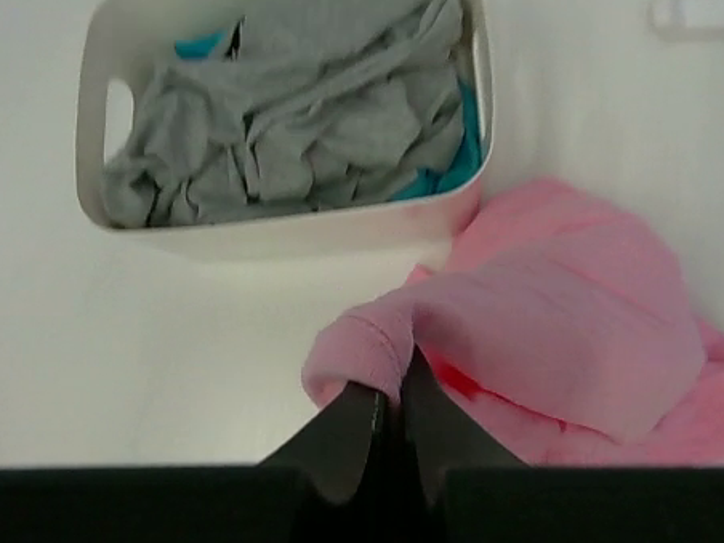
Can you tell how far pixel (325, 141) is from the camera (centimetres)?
43 cm

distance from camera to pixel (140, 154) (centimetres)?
44 cm

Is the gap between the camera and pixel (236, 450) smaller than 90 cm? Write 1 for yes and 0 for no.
1

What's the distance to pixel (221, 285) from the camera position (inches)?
21 in

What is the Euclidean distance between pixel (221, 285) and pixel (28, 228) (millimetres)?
201 mm

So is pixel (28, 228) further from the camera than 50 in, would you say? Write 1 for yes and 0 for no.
0

